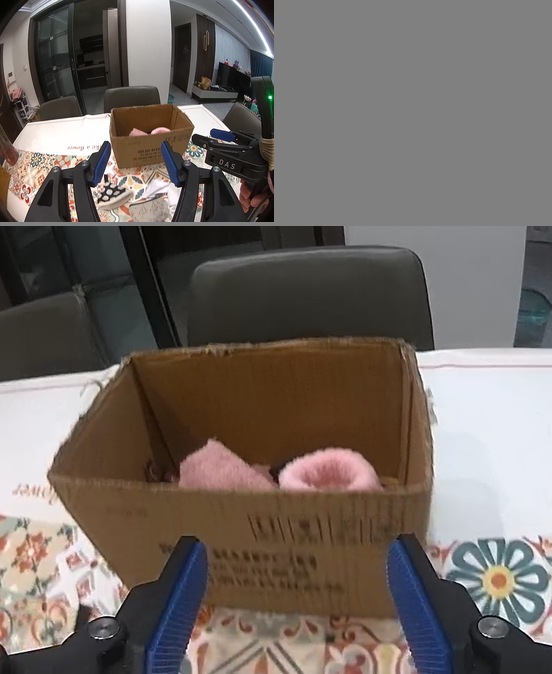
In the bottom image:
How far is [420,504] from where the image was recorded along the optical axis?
0.202 metres

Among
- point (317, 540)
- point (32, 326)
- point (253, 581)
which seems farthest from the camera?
point (32, 326)

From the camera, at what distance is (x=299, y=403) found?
13.98 inches

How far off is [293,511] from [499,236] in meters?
1.322

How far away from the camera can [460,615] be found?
0.082 metres

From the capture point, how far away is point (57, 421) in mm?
582

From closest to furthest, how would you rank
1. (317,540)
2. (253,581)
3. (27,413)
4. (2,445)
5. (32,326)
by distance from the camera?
(317,540) < (253,581) < (2,445) < (27,413) < (32,326)

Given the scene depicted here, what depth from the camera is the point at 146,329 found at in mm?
1758

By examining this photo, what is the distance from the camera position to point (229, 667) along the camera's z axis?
0.298 m

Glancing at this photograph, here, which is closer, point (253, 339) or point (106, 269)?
point (253, 339)

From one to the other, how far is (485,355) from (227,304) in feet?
1.288

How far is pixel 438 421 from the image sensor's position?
450 mm

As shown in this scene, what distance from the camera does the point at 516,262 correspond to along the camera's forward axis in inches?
45.00

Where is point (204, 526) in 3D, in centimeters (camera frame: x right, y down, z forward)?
(-4.1, 4.4, 24.2)

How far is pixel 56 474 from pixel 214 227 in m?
3.364

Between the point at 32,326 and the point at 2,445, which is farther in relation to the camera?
the point at 32,326

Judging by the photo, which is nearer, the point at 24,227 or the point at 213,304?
the point at 213,304

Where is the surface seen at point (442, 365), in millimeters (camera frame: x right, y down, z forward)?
(216, -108, 519)

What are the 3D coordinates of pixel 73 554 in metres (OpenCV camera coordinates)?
(-0.209, 0.109, 0.400)

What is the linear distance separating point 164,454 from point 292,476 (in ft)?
0.477

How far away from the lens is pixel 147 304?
5.225ft

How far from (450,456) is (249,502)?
0.886ft

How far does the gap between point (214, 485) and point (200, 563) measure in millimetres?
210
